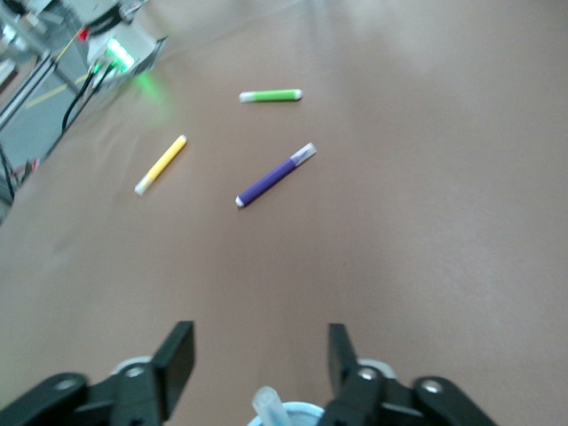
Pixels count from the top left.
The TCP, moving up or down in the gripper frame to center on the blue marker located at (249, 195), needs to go 5 cm up.
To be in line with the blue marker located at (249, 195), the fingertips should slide 4 cm to the left.
